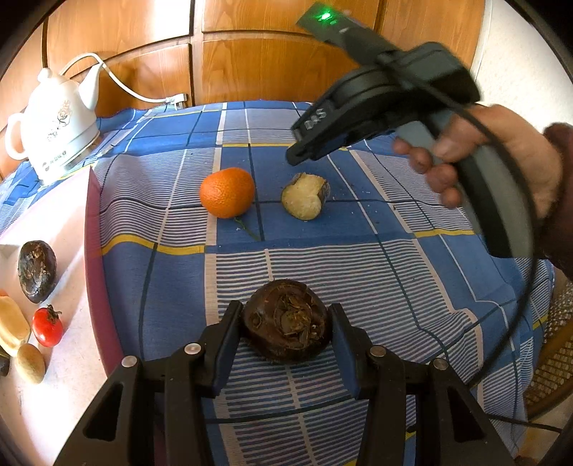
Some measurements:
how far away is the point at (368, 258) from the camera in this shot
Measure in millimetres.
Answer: Approximately 158 mm.
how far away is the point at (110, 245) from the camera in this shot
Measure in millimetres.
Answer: Approximately 121 mm.
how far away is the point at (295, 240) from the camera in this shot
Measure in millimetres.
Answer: Approximately 161 mm.
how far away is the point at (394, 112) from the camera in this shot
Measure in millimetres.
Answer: Approximately 93 mm.
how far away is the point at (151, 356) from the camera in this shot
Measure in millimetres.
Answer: Approximately 86 mm.
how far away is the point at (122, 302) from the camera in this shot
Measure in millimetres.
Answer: Approximately 98 mm.
